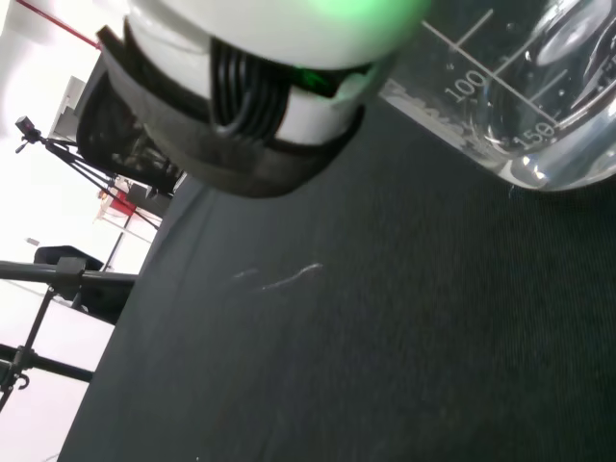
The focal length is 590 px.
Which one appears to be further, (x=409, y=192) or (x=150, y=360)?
(x=150, y=360)

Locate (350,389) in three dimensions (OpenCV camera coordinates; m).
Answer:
(0.012, 0.046, 0.172)

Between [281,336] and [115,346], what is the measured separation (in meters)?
0.430

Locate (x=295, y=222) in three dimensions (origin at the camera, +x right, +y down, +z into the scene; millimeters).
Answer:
(-7, -5, 290)

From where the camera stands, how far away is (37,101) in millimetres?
5516

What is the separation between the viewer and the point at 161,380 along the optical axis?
0.374 metres

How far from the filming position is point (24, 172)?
16.499 ft

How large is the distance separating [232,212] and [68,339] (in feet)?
6.111

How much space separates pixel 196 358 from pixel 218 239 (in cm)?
12.1

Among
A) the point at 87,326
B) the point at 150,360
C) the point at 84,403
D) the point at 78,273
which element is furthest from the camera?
the point at 87,326

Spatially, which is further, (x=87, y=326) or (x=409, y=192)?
(x=87, y=326)

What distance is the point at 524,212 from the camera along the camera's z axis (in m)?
0.142

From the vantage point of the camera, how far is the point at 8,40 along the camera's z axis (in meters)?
5.285

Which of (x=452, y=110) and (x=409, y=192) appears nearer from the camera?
(x=452, y=110)

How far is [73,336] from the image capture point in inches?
82.24

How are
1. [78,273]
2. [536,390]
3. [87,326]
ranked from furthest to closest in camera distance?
[87,326] > [78,273] > [536,390]

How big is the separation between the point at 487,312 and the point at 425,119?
0.153 ft

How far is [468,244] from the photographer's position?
0.155 m

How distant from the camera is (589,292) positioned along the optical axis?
114mm

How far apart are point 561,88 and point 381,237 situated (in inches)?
3.79

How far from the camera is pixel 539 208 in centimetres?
13.7

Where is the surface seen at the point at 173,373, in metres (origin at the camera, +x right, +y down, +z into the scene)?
(-0.082, 0.086, 0.356)

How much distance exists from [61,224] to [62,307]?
3805mm
